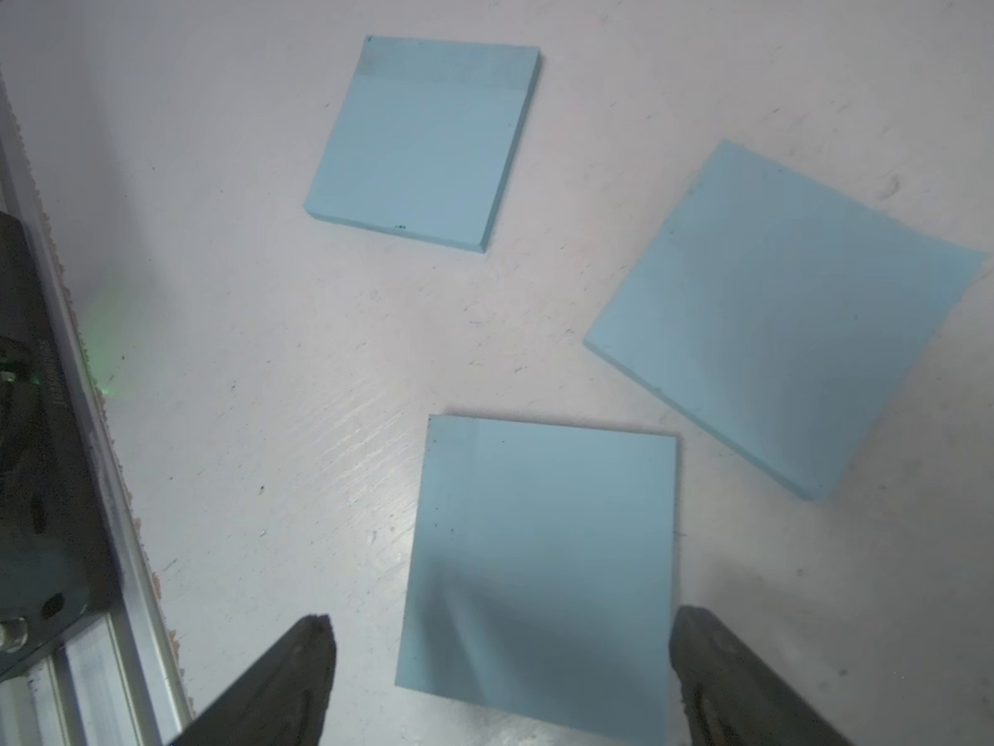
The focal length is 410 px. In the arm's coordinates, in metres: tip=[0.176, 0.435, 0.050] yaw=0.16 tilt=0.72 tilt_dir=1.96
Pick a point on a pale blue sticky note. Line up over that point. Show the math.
Pale blue sticky note: pixel (542, 567)
Going straight down, the gripper lands at: (497, 594)
Gap right in the image ≈ 0.013 m
Gap up in the image ≈ 0.008 m
Image right, in the arm's axes = (cos(yaw), sin(yaw)) = (cos(0.16), sin(0.16)) = (0.987, 0.159)
Image up, in the arm's axes = (-sin(yaw), cos(yaw)) = (-0.159, 0.987)
Move = gap right · image right + gap up · image up = 0.013 · (0.987, 0.159) + 0.008 · (-0.159, 0.987) = (0.012, 0.010) m
Goal = tip + move = (0.176, 0.435) + (0.012, 0.010) = (0.188, 0.445) m
Distance to move = √(0.012² + 0.010²) = 0.016 m
Lined up already (within 0.02 m)? 0.016 < 0.02, so yes
